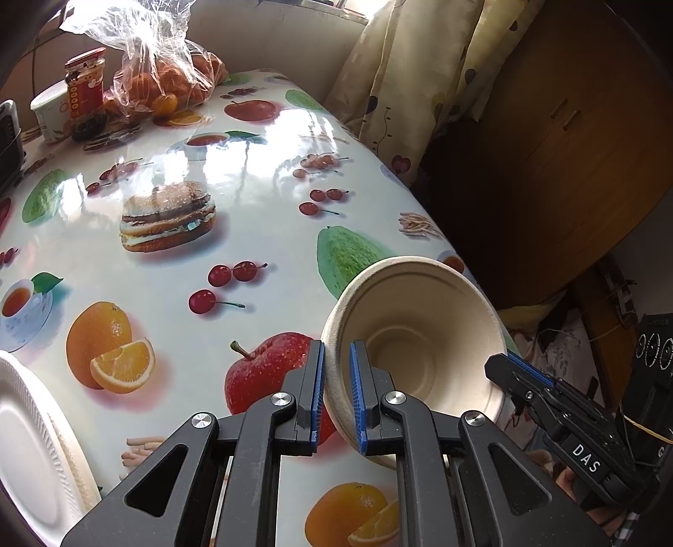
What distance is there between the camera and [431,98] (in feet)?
1.29

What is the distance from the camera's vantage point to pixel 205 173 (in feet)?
0.75

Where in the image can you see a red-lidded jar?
[86, 97]

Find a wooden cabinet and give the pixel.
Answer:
(568, 139)

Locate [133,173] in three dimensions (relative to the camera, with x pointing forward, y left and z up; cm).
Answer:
(19.5, 21.5, 11.6)

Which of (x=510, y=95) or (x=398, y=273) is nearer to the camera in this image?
(x=398, y=273)

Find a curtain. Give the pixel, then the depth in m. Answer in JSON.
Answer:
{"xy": [412, 75], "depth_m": 0.369}

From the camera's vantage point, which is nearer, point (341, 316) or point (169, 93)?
point (341, 316)

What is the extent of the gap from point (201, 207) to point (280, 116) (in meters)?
0.22

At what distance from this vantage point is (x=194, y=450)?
52 millimetres

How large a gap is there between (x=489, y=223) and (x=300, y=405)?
0.91 meters

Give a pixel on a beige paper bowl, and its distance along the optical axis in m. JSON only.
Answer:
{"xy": [417, 337], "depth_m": 0.184}

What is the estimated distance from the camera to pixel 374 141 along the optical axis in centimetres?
47.8

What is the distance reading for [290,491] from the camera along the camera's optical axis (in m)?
0.12

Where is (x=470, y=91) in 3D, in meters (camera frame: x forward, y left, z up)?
(0.590, -0.449, 0.633)

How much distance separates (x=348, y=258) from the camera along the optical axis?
0.775 ft

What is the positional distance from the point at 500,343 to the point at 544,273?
776 mm

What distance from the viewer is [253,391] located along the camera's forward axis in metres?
0.15

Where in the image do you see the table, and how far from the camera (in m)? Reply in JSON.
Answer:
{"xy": [260, 168], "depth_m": 0.259}

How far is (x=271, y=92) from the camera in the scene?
0.37 m

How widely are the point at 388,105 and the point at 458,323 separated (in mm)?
465

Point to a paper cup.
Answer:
[50, 109]

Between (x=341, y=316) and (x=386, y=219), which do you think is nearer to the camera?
(x=341, y=316)
